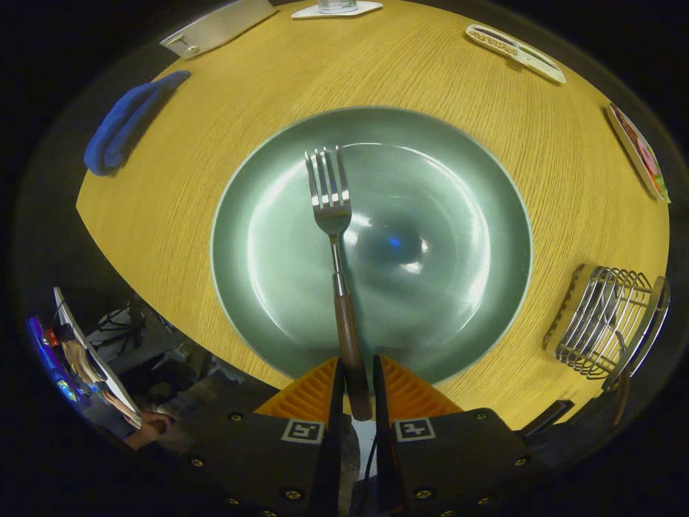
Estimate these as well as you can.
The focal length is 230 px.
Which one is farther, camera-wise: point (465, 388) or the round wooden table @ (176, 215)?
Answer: The round wooden table @ (176, 215).
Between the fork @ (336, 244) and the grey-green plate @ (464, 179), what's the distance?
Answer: 0.101 meters.
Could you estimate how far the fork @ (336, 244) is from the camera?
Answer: 0.150 meters.
